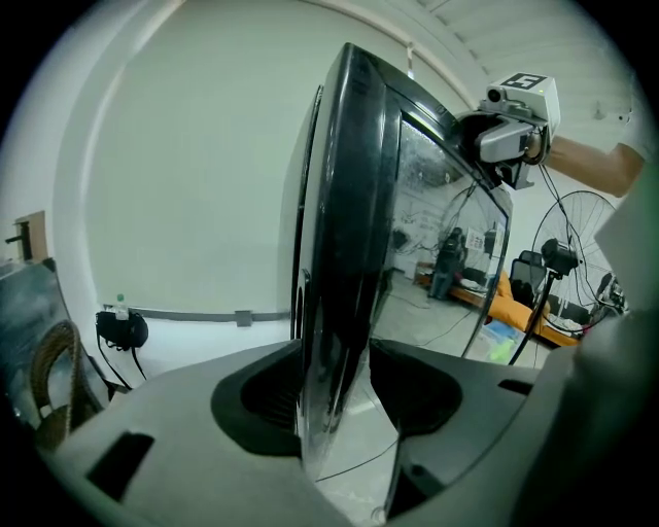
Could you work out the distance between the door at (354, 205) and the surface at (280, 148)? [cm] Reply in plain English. The real-world distance between the door at (354, 205) and the surface at (280, 148) is approximately 69.4 centimeters.
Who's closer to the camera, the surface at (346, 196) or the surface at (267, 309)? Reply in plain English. Comparing the surface at (346, 196) and the surface at (267, 309), the smaller distance from the camera belongs to the surface at (346, 196).
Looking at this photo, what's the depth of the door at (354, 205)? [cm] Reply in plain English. The door at (354, 205) sits 7.1 centimeters from the camera.
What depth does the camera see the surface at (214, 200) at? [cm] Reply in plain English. The surface at (214, 200) is at a depth of 51.4 centimeters.
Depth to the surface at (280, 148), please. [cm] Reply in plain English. The distance between the lens and the surface at (280, 148) is 54.5 centimeters.
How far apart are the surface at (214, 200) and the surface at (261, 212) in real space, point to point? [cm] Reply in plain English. Between the surface at (214, 200) and the surface at (261, 212), the distance is 20.1 centimeters.
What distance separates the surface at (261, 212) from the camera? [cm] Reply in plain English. The surface at (261, 212) appears at a camera distance of 60.6 centimeters.
